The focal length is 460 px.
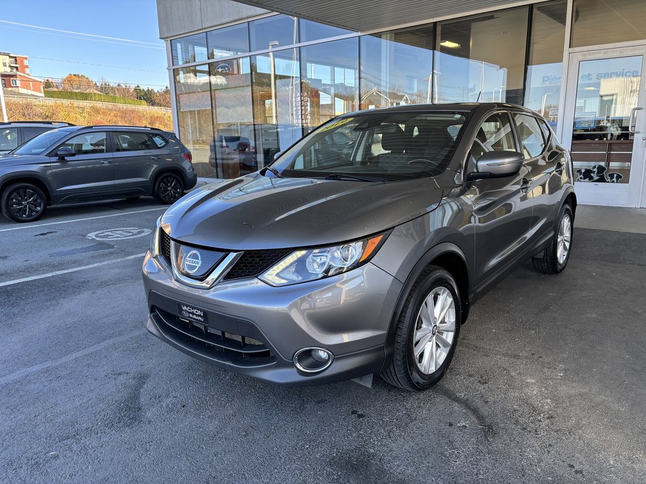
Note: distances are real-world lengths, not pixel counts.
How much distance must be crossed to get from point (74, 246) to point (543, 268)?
19.3ft

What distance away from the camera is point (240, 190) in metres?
3.04

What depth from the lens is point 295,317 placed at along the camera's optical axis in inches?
82.5

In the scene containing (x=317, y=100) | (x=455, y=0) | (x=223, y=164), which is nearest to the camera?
(x=455, y=0)

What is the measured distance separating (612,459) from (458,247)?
1255mm

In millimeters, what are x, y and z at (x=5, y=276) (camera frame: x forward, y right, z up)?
(5035, -3452, -381)

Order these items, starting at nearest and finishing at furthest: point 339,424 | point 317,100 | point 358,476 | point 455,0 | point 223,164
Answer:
point 358,476
point 339,424
point 455,0
point 317,100
point 223,164

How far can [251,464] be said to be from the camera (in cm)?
215

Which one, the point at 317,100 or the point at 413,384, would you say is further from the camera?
the point at 317,100

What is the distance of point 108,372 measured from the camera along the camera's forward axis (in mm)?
3010

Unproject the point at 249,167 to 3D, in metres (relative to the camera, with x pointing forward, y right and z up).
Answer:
(13.66, -2.17, 2.19)

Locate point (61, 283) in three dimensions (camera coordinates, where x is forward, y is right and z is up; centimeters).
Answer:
(482, -272, -43)

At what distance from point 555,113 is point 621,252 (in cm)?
402

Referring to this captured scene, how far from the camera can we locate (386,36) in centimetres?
1044

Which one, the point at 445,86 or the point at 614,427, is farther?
the point at 445,86

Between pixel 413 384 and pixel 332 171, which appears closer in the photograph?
pixel 413 384

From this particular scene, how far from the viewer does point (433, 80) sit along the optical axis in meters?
9.89

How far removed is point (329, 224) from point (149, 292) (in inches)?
46.3

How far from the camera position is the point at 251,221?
238 cm

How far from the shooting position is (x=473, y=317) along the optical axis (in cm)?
374

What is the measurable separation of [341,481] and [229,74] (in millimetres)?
13340

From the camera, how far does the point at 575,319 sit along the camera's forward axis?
3643 mm

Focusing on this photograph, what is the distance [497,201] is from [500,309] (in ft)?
3.75
